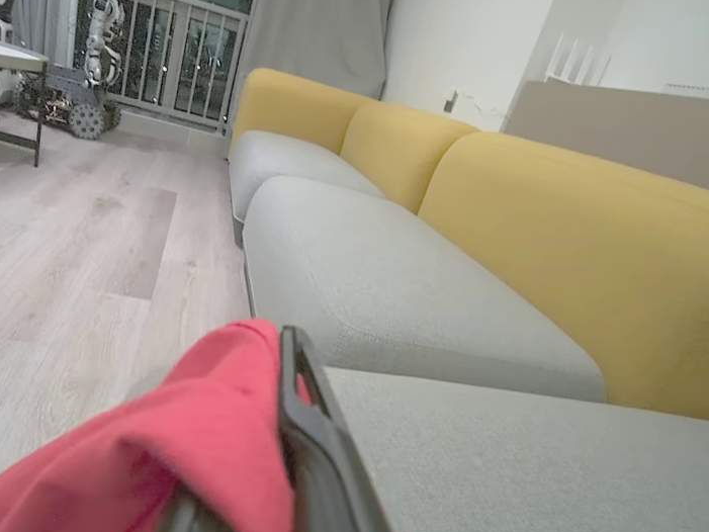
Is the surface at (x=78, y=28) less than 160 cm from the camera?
No.
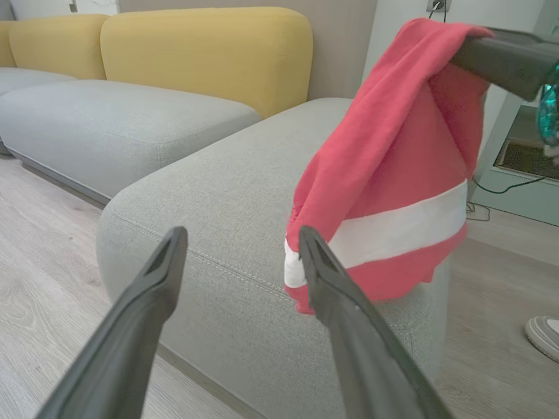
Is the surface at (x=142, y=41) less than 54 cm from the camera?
No.
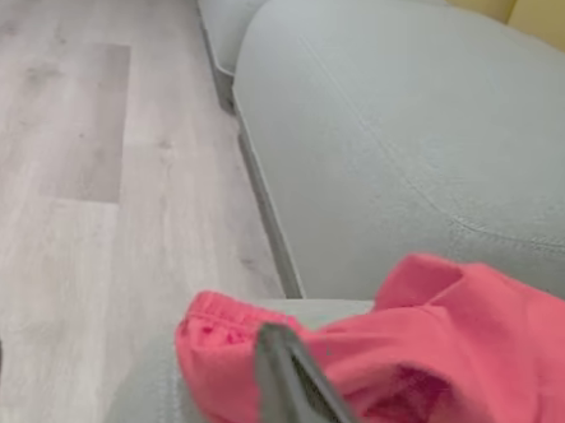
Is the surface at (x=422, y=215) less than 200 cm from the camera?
Yes.
